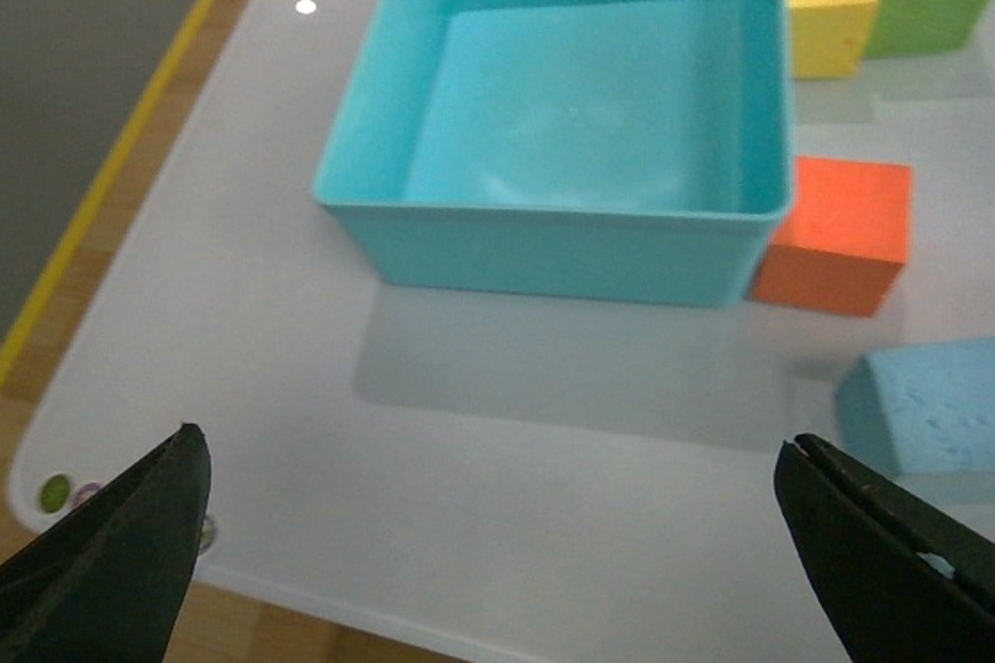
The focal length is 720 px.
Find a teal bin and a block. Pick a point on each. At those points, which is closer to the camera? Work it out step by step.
Teal bin: pixel (563, 120), depth ≈ 49.9 cm
Block: pixel (838, 251), depth ≈ 34.1 cm
Compare the depths: 34.1 < 49.9
Closer: block
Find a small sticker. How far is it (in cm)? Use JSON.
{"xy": [56, 490], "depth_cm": 45.3}
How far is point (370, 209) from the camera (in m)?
0.381
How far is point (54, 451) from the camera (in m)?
0.469
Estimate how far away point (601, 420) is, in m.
0.393
